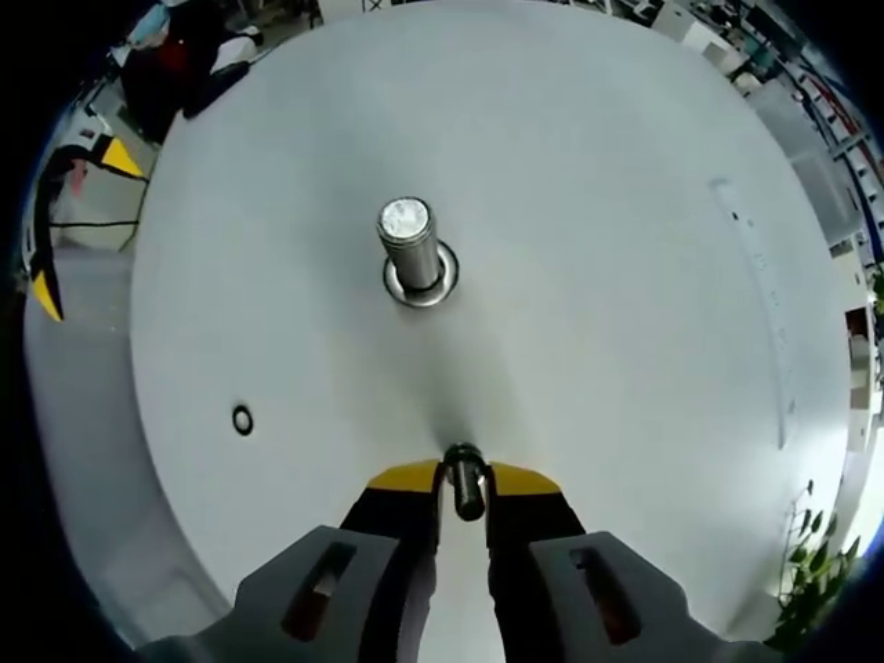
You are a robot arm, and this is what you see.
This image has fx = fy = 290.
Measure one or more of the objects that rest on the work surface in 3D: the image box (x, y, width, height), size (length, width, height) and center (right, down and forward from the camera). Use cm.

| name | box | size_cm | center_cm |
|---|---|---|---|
| silver metal cylinder | [377, 198, 65, 93] | [1.9, 1.8, 6.6] | [-1.1, -2.8, 11.9] |

